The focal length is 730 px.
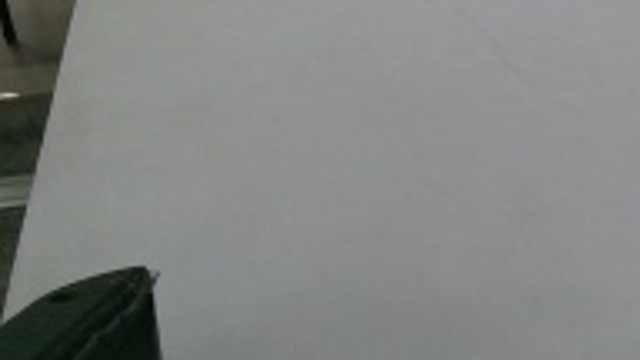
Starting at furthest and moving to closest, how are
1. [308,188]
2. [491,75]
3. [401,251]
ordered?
[491,75] → [308,188] → [401,251]

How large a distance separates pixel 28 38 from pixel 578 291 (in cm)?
177.8

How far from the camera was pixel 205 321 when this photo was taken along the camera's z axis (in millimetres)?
170

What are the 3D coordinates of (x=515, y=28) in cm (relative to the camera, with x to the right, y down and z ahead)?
(7.8, -6.0, 28.4)

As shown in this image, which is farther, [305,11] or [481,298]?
[305,11]

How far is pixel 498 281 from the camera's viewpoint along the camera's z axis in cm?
17.6

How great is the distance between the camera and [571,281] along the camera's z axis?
0.574 feet

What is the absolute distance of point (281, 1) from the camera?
11.83 inches

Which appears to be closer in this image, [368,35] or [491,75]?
[491,75]

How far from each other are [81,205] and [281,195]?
0.052m

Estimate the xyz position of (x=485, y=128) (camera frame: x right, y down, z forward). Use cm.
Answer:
(5.3, -1.7, 22.9)

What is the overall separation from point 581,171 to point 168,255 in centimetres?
12.0

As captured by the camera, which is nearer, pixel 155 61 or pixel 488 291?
pixel 488 291

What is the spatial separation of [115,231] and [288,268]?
4.6 centimetres

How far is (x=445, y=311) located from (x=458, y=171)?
56 mm

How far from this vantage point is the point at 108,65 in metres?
0.262

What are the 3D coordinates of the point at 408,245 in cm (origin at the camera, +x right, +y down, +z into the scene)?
(2.3, 1.7, 18.7)

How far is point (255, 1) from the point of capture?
0.300 metres

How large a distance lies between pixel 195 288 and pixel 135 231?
0.027 metres

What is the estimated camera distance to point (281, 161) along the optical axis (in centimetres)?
21.7

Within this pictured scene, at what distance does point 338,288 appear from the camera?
0.578ft

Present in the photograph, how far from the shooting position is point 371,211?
0.198 m

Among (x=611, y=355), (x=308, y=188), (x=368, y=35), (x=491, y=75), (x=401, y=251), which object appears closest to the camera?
(x=611, y=355)
